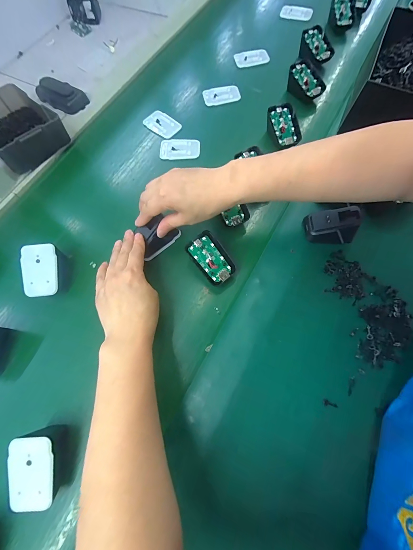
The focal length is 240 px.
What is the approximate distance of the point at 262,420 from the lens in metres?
0.266

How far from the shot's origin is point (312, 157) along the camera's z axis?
0.763ft

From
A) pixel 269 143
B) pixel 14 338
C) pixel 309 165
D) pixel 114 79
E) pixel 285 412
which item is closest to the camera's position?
pixel 309 165

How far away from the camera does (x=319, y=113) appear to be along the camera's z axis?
1.441 feet

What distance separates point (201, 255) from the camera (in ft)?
1.040

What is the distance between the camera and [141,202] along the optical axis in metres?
0.304

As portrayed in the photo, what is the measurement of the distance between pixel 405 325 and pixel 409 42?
0.416m

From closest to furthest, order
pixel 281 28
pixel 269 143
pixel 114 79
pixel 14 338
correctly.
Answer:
1. pixel 14 338
2. pixel 269 143
3. pixel 114 79
4. pixel 281 28

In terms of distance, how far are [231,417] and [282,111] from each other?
459 mm

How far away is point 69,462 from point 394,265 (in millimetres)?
488

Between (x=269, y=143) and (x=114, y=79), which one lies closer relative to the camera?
(x=269, y=143)

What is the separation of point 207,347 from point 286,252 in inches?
6.68

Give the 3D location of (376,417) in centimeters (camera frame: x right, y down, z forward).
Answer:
(19.0, 16.0, 26.6)

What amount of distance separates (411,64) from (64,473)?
694mm

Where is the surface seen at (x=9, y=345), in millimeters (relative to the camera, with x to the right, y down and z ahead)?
(-269, 96, 325)

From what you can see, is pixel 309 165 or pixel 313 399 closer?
pixel 309 165

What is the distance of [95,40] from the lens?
1.754ft

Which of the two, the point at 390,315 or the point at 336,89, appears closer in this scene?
the point at 390,315

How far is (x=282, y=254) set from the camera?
1.092 feet

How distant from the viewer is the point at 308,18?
1.764 feet

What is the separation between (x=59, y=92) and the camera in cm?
44.8

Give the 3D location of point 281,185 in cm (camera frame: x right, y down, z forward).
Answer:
(7.9, -9.4, 24.9)

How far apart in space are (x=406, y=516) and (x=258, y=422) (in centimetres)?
12.9
